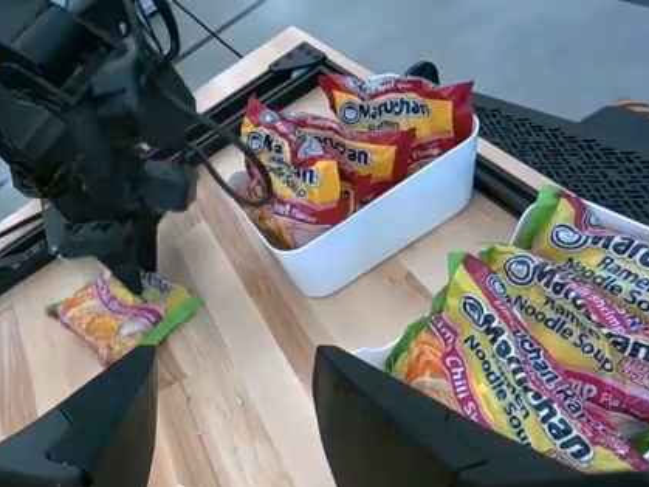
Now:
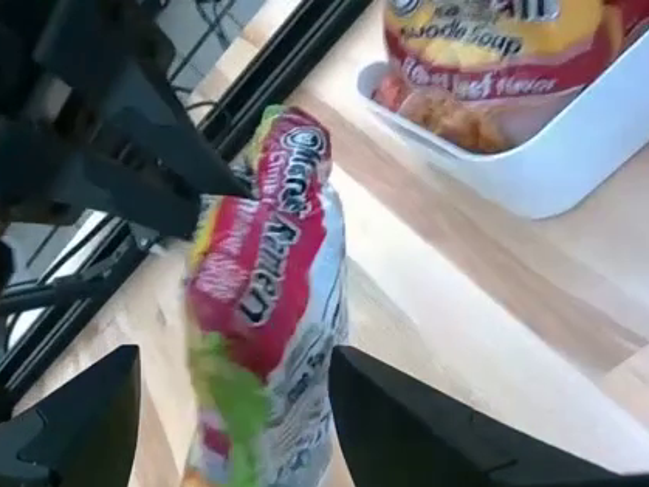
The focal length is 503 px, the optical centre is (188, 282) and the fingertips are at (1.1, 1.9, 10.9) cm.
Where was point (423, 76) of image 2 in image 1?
[260, 192]
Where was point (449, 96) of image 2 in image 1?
[271, 209]
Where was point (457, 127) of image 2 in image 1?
[272, 229]
